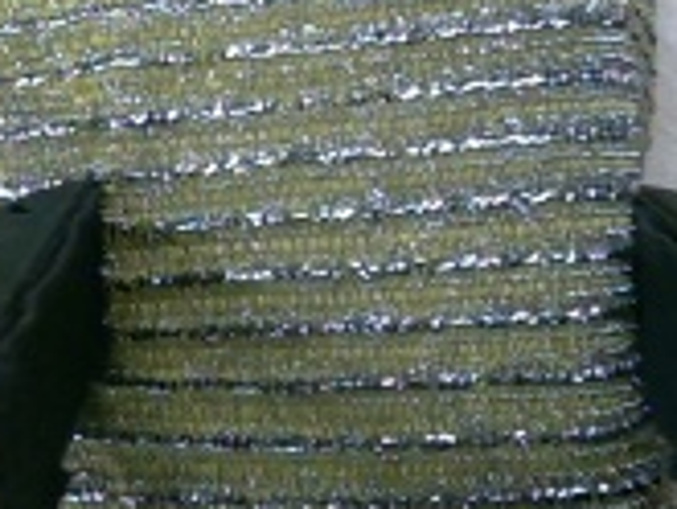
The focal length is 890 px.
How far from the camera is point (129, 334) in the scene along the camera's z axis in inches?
3.67

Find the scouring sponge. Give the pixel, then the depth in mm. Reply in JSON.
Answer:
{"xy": [133, 149], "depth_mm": 93}

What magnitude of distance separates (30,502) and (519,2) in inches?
3.04

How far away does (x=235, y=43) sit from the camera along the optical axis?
0.094 m

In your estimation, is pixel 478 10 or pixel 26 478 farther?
pixel 478 10

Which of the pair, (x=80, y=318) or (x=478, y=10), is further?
(x=478, y=10)

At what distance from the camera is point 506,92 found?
0.094 metres

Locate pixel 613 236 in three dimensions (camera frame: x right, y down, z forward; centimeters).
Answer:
(2.7, -0.2, 9.1)

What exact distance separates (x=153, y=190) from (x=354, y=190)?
21 millimetres

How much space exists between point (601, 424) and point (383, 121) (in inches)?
1.46

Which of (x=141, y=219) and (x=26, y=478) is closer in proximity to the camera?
(x=26, y=478)

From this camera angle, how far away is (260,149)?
0.304ft

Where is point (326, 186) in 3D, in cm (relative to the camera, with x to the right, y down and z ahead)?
(-0.1, -0.7, 9.2)

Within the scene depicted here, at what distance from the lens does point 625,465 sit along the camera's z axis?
0.091 metres

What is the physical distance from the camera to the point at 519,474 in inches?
3.71

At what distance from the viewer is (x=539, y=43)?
107 millimetres

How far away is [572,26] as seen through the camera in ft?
0.351

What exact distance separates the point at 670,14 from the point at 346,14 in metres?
0.044
